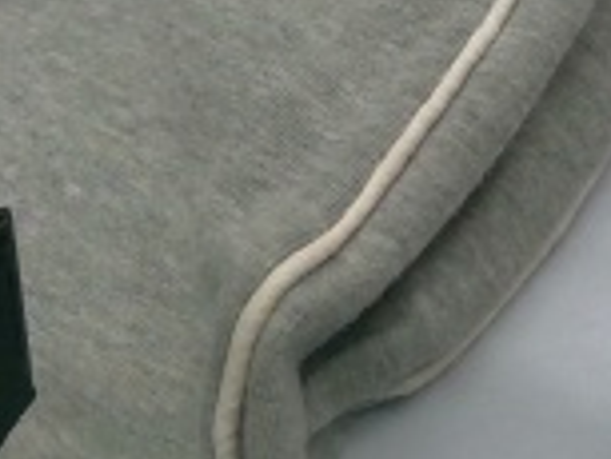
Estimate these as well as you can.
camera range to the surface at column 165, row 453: 130 mm
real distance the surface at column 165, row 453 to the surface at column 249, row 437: 17 mm
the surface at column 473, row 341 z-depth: 137 mm
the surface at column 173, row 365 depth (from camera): 136 mm
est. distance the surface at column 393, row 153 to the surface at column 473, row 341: 35 mm
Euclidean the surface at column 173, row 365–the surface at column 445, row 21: 68 mm
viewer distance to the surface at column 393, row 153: 123 mm
